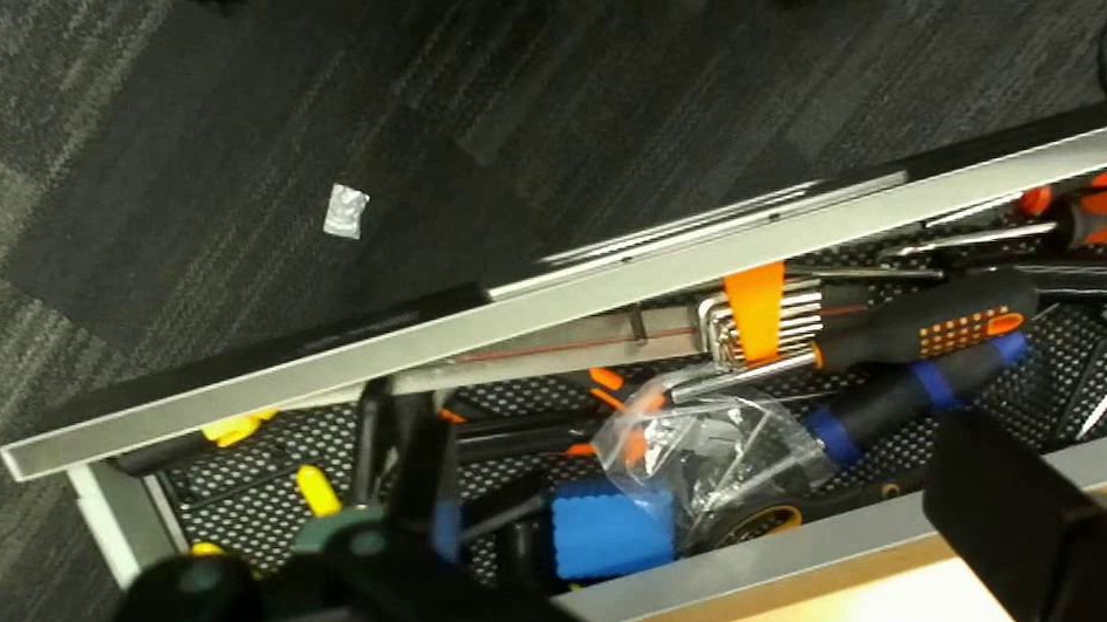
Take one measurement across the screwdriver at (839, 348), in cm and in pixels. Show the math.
True size ≈ 19.2 cm
Edge pixels: (671, 396), (1036, 292)
Size in pixels = √((1036 − 671)² + (396 − 292)²) = 380 px
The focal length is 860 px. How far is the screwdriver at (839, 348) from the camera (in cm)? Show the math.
Distance = focal length × true size / size in pixels = 860 × 19.2 / 380 = 43.5 cm
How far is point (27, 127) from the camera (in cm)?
110.8
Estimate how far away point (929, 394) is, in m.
0.447
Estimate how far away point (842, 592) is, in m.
0.390
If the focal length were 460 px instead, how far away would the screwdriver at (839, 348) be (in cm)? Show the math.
Distance = focal length × true size / size in pixels = 460 × 19.2 / 380 = 23.2 cm
